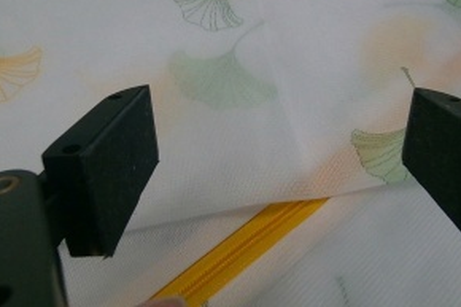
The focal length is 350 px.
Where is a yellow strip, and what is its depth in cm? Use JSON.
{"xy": [247, 248], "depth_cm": 12.3}
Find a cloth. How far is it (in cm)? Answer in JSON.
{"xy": [255, 21], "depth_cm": 18.6}
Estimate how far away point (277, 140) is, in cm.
14.7
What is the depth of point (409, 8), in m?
0.191
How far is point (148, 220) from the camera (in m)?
0.128
